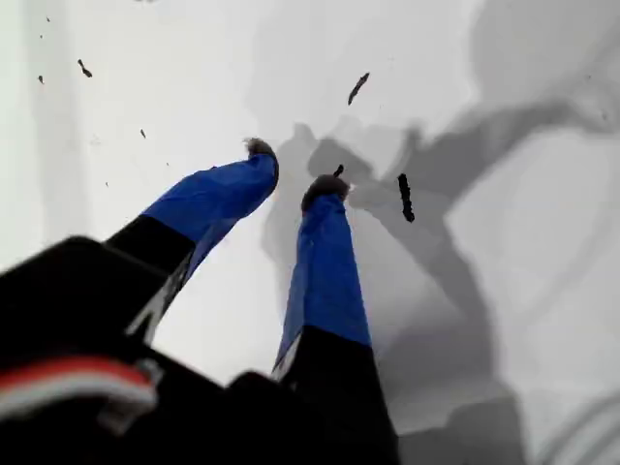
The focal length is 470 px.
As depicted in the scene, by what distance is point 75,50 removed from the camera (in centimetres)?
22.3

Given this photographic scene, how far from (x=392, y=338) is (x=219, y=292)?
0.083 metres

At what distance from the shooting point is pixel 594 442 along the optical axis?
15.9 centimetres

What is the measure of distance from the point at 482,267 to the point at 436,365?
43 millimetres

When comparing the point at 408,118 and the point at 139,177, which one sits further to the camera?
the point at 139,177

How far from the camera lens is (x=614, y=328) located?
14.8cm

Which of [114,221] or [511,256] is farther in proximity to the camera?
[114,221]

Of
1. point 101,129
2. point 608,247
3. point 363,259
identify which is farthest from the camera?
point 101,129

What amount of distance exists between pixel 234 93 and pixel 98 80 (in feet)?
0.248

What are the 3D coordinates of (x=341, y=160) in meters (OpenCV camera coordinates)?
(0.013, -0.027, 0.176)

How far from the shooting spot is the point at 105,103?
0.729 ft

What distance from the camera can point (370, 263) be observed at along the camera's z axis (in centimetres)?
18.1

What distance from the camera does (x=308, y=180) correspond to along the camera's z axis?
18.4 cm

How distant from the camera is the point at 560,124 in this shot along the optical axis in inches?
5.56

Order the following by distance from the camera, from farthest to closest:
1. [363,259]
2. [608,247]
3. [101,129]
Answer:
[101,129], [363,259], [608,247]

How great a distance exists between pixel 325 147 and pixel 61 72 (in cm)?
14.3

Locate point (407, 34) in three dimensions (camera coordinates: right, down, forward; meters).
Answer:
(0.032, -0.064, 0.155)

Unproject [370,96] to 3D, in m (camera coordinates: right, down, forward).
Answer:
(0.022, -0.047, 0.165)

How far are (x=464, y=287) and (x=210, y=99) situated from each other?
124mm

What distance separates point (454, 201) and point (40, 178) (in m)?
0.217

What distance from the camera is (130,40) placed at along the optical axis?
20.8 cm

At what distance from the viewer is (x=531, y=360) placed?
0.532 feet
